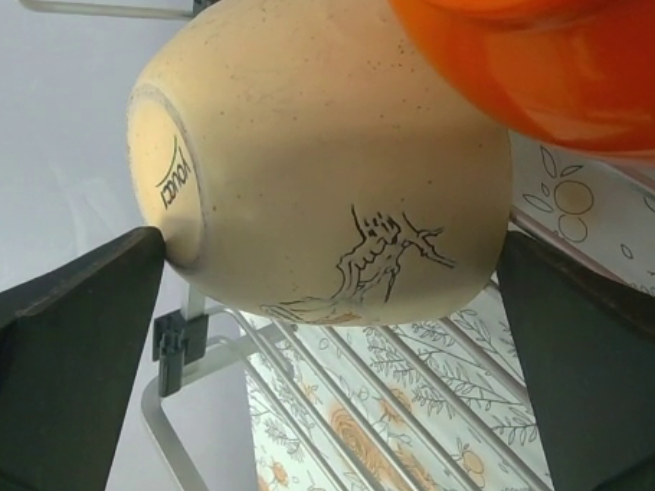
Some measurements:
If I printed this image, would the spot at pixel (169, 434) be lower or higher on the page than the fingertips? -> lower
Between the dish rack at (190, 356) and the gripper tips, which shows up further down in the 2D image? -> the dish rack at (190, 356)
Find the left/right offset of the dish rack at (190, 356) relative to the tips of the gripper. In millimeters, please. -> 66 millimeters left
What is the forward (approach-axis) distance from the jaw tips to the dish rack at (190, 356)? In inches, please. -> 0.8 inches
